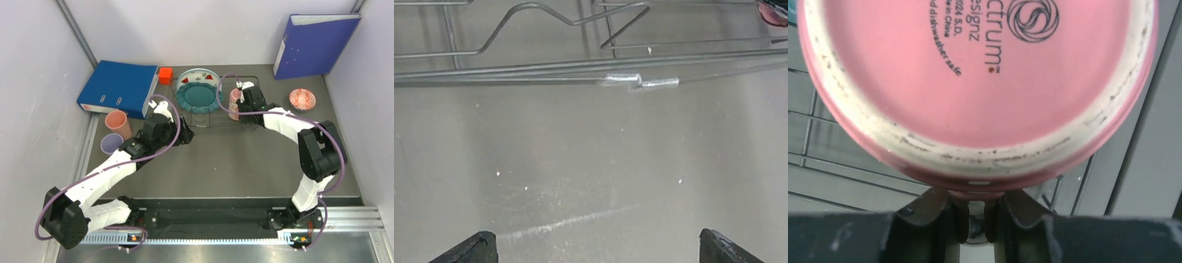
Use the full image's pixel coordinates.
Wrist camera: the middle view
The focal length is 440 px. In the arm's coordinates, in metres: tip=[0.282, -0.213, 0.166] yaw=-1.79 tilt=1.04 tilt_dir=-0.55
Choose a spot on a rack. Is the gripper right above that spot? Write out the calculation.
Rack: at (455, 76)
Going straight down, the gripper lands at: (488, 233)
Error right in the picture ~ -0.025 m
Error up in the picture ~ 0.098 m
Picture right, in the arm's axes = (cos(yaw), sin(yaw)) = (cos(-1.79), sin(-1.79)) = (-0.217, -0.976)
Picture up, in the arm's axes = (-sin(yaw), cos(yaw)) = (0.976, -0.217)
Move = error right * picture right + error up * picture up = -0.025 * (-0.217, -0.976) + 0.098 * (0.976, -0.217) = (0.101, 0.003) m
New position = tip + move = (0.282, -0.213) + (0.101, 0.003) = (0.383, -0.210) m
Distance to move = sqrt(0.101**2 + 0.003**2) = 0.101 m
Lined up (within 0.02 m)? 0.101 >= 0.02, so no
